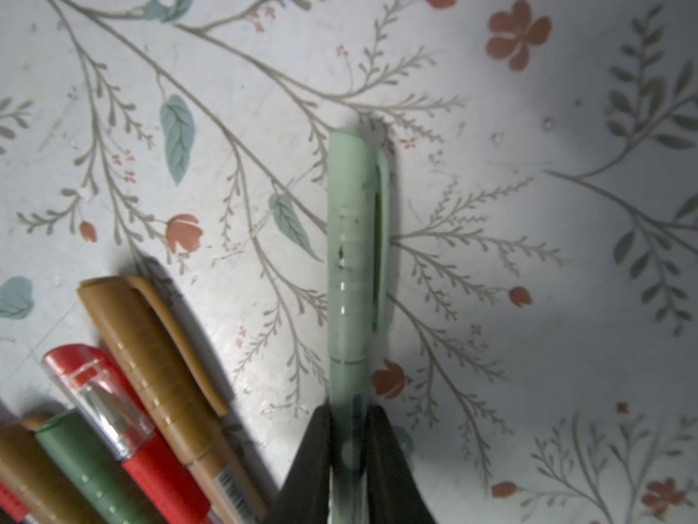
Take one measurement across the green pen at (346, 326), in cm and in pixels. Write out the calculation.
True size ≈ 1.6 cm
Edges: (328, 326), (380, 327)
Size in pixels = √((380 − 328)² + (327 − 326)²) = 52 px
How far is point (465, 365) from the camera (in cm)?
9.2
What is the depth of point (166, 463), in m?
0.090
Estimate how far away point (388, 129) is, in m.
0.084
